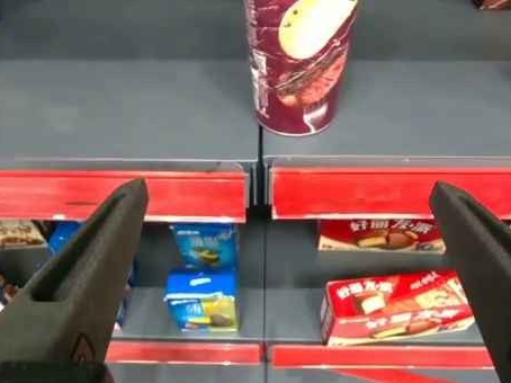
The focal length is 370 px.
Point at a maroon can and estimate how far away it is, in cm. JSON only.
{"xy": [297, 28], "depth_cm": 22.3}
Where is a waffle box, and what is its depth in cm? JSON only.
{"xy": [400, 305], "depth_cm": 51.1}
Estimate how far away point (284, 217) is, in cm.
28.1
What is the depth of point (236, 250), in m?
0.629
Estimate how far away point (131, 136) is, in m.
0.294
